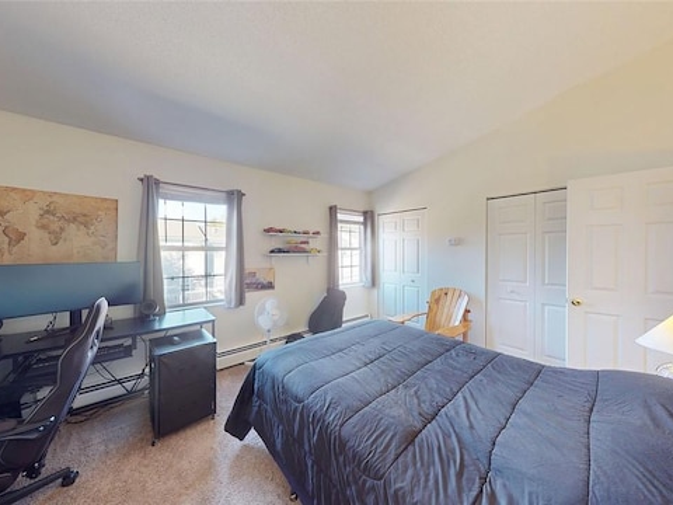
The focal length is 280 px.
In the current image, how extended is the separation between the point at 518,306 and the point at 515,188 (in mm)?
1282

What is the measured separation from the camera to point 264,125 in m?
2.49

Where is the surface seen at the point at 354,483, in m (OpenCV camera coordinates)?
(0.06, 0.86, 1.05)

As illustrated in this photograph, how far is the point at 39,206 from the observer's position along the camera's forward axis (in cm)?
200

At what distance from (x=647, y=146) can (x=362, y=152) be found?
94.8 inches

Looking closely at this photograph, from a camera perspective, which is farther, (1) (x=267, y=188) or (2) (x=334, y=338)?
(1) (x=267, y=188)

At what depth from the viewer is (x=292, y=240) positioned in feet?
12.1

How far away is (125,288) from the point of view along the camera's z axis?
87.9 inches

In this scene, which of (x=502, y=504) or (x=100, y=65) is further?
(x=100, y=65)

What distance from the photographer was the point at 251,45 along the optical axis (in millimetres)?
1681

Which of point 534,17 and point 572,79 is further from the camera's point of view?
point 572,79

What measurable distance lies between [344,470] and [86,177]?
2.84 meters

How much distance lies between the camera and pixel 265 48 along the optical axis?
1721 mm

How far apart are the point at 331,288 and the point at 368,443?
2.70 m

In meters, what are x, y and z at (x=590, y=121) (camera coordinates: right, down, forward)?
(2.27, -1.18, 2.68)

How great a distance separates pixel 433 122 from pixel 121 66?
263 centimetres

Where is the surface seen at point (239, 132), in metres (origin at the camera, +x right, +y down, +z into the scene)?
(-0.93, -1.12, 2.54)

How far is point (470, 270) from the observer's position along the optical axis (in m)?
3.50

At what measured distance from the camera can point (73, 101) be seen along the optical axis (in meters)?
1.87

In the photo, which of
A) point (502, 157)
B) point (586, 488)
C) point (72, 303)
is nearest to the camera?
point (586, 488)

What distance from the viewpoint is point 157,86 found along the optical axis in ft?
6.12

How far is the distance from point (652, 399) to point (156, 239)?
3.31 meters

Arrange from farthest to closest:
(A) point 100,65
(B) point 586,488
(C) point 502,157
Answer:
(C) point 502,157, (A) point 100,65, (B) point 586,488
